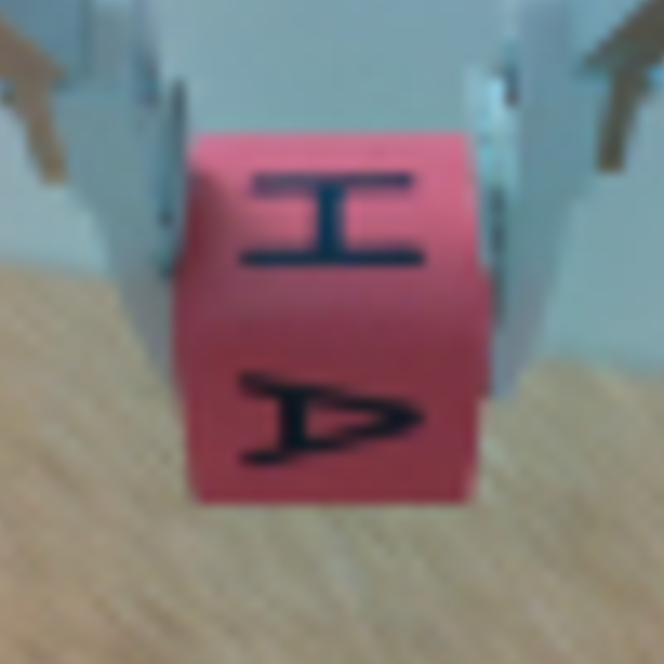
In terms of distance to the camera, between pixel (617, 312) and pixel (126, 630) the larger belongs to pixel (617, 312).
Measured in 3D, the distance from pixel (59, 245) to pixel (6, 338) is 3 centimetres.
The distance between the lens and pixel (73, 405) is 34 centimetres.
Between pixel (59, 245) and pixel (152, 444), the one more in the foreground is pixel (152, 444).
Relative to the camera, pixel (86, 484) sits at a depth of 32 centimetres.
